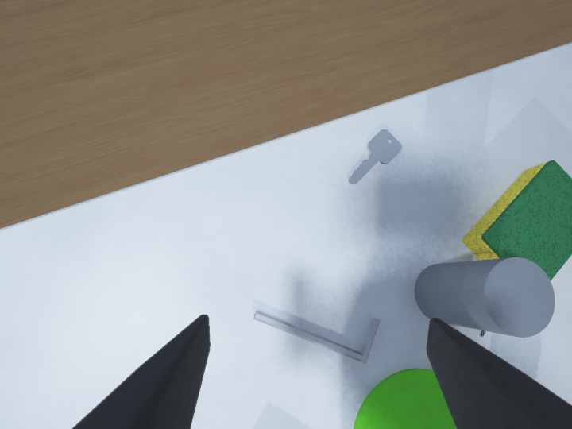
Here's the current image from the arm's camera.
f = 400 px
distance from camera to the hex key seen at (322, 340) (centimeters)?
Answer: 28.0 centimeters.
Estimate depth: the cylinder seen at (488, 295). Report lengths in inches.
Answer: Maybe 8.8 inches.
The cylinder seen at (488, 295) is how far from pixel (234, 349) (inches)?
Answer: That's roughly 6.4 inches.
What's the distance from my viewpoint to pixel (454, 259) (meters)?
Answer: That's 0.312 meters.
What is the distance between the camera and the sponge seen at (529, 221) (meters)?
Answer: That's 0.293 meters.
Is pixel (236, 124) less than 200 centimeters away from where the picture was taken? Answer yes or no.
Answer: Yes
